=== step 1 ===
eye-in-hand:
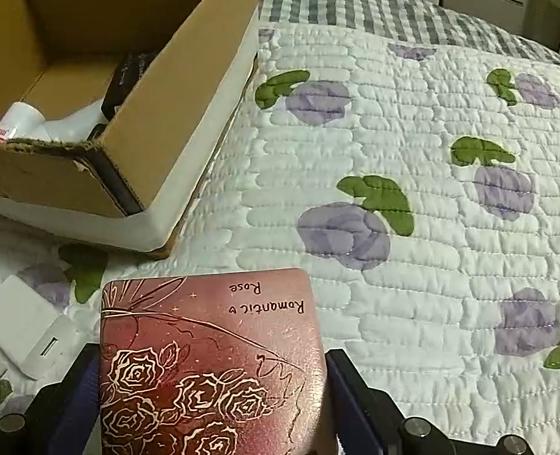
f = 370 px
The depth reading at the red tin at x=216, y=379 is 3.9 inches.
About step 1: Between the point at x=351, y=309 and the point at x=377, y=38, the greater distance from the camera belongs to the point at x=377, y=38.
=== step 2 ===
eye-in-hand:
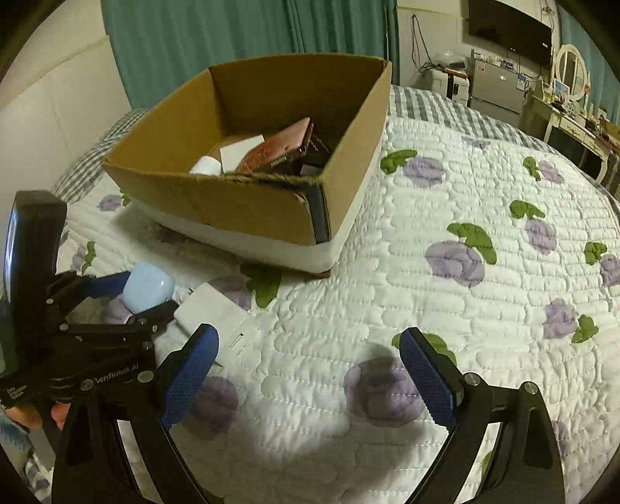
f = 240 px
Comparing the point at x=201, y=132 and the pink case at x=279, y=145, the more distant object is the point at x=201, y=132.
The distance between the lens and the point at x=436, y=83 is 41.3 inches.
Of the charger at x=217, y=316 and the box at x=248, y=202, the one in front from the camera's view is the box.
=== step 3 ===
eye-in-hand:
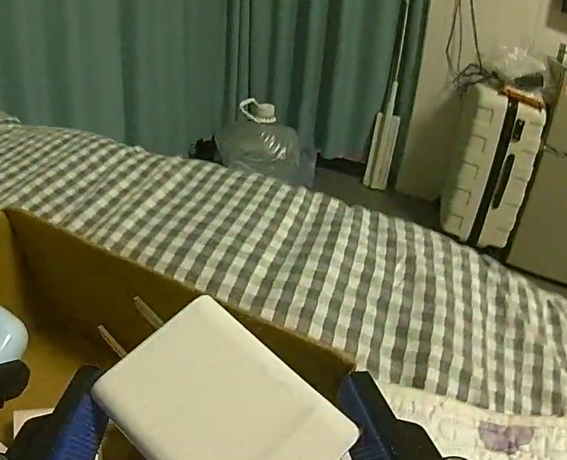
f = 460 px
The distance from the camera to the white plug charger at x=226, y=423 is 3.7 inches.
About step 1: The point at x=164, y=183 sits 6.4 inches from the camera.
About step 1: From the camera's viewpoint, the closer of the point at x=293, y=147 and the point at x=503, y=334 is the point at x=503, y=334.
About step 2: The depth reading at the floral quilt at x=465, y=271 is 5.9 inches.
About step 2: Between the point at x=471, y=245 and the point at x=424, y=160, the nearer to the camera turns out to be the point at x=471, y=245.
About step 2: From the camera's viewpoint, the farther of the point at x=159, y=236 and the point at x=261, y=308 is the point at x=159, y=236.
